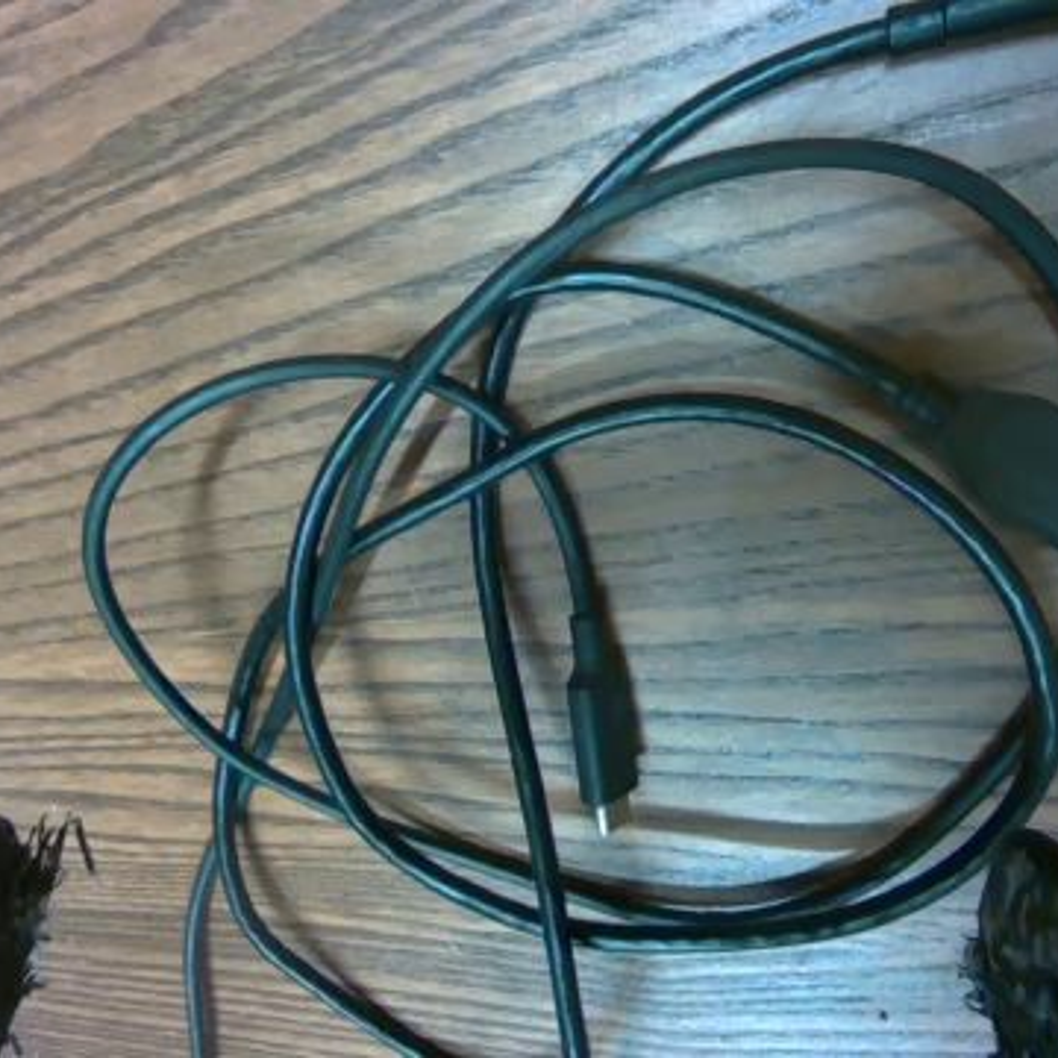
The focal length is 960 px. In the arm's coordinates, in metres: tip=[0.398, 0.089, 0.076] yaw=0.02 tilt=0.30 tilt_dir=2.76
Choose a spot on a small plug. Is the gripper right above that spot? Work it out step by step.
Small plug: at (601, 695)
Where the gripper would land: (653, 583)
Offset right in the picture ≈ -0.007 m
Offset up in the picture ≈ -0.021 m
Picture right, in the arm's axes = (cos(yaw), sin(yaw)) = (cos(0.02), sin(0.02)) = (1.000, 0.020)
Picture up, in the arm's axes = (-sin(yaw), cos(yaw)) = (-0.020, 1.000)
Move = offset right · picture right + offset up · picture up = -0.007 · (1.000, 0.020) + (-0.021) · (-0.020, 1.000) = (-0.007, -0.021) m
New position = tip + move = (0.398, 0.089) + (-0.007, -0.021) = (0.391, 0.068) m
Distance to move = √((-0.007)² + (-0.021)²) = 0.022 m
Lined up (within 0.02 m)? 0.022 ≥ 0.02, so no
